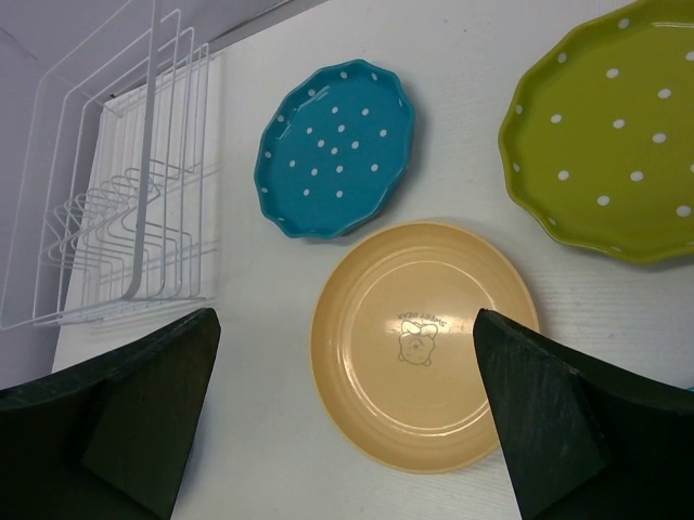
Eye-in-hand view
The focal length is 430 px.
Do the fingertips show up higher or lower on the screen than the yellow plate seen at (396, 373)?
higher
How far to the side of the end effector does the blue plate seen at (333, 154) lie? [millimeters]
12 mm to the left
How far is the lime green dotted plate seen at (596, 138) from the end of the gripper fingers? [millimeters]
274 mm
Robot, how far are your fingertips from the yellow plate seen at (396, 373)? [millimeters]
236 mm
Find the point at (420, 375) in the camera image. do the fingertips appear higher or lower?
higher
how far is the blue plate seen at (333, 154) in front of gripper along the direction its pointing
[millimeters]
296 mm
